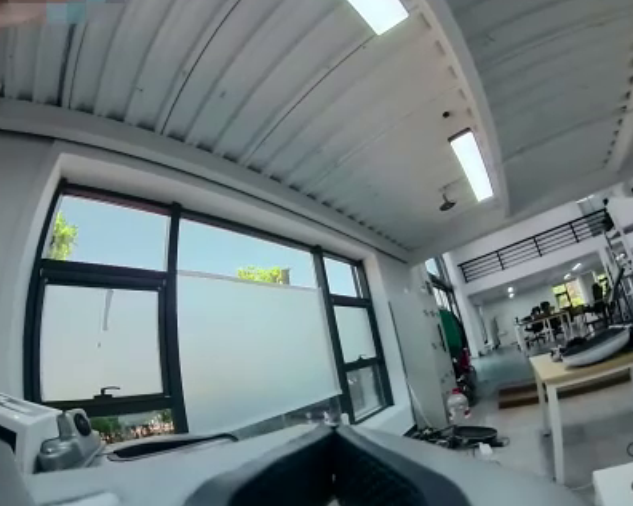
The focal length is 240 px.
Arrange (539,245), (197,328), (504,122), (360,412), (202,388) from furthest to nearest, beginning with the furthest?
(539,245)
(360,412)
(504,122)
(197,328)
(202,388)

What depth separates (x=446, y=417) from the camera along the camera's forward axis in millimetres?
2167

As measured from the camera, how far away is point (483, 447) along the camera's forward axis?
139.8 centimetres

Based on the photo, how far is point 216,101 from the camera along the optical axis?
1.572m

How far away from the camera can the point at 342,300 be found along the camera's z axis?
2.962m

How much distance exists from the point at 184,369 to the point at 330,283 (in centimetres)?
200.7

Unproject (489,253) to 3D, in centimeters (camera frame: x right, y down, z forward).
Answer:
(374.3, -14.9, 455.3)

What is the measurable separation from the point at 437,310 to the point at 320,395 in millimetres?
2201

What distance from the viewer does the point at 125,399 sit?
3.580 ft

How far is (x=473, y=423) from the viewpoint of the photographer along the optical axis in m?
2.036

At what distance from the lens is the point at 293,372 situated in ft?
6.782

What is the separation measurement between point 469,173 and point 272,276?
215.7 centimetres

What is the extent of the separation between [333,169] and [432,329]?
7.505 feet

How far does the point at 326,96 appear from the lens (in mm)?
1685

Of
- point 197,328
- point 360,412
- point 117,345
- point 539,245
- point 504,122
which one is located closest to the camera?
point 117,345

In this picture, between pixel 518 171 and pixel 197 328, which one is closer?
pixel 197 328

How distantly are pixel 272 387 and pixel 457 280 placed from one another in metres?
4.826

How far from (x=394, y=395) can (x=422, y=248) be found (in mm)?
2617

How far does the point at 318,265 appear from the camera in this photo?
294.6 cm

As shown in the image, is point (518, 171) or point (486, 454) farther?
point (518, 171)

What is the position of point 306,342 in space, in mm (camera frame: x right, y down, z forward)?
(-116, 907, 2341)

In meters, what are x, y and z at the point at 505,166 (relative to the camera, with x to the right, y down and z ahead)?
(2.218, -1.152, 2.431)
